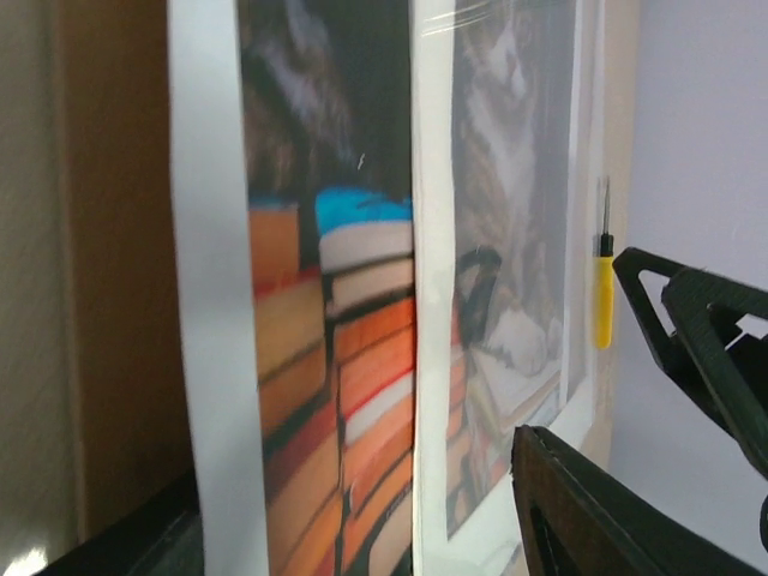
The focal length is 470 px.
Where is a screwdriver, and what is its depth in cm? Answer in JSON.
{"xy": [601, 285], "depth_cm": 39.4}
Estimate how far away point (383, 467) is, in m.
0.14
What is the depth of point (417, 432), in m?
0.15
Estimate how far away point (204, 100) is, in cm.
8.0
